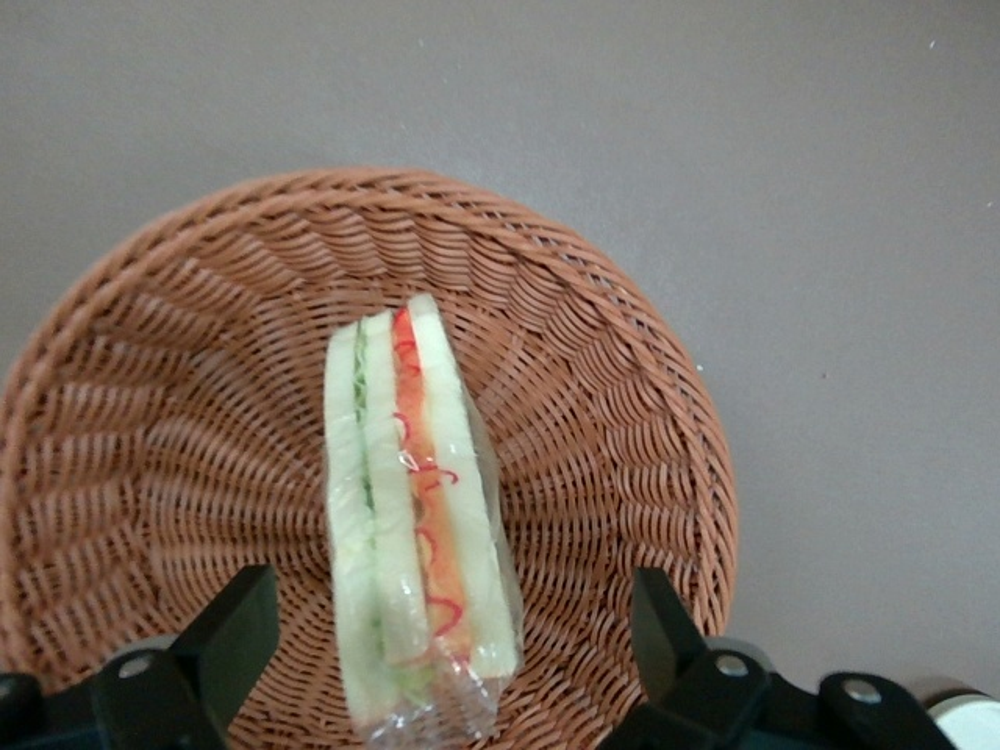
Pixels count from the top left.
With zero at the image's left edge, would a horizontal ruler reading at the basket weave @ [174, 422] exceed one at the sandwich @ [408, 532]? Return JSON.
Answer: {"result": "no"}
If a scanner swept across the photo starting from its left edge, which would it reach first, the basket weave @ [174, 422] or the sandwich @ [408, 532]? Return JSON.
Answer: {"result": "the basket weave"}
